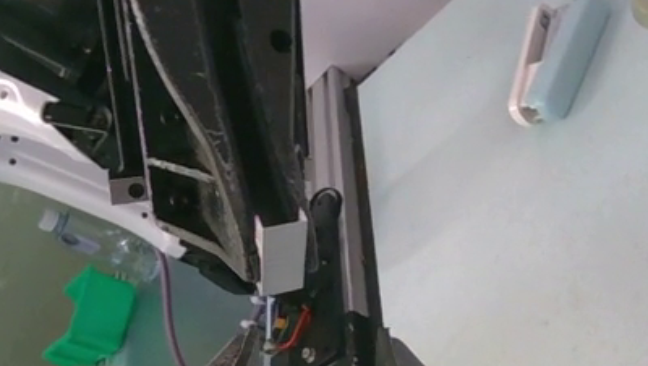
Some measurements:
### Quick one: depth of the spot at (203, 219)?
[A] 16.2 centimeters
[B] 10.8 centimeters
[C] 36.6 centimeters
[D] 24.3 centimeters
[D] 24.3 centimeters

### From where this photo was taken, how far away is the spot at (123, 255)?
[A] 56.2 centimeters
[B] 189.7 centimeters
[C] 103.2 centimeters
[C] 103.2 centimeters

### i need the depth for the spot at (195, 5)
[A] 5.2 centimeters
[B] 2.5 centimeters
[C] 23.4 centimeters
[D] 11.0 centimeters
[C] 23.4 centimeters

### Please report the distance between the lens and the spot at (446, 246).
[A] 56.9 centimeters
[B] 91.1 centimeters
[A] 56.9 centimeters

